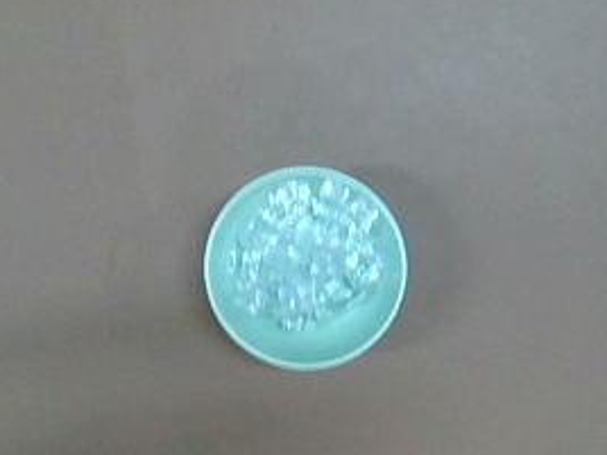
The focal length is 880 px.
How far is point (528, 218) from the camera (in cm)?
62.3
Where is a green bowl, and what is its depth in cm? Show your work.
Position in the image: (306, 270)
Edges: (202, 269), (408, 269)
Span in the image = 408 - 202 = 206 px
Physical span ~ 13.8 cm
Distance from the camera = focal length * physical span / span in the image = 880 * 13.8 / 206 = 59.0 cm
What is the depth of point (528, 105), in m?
0.612
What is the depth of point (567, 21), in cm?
60.4
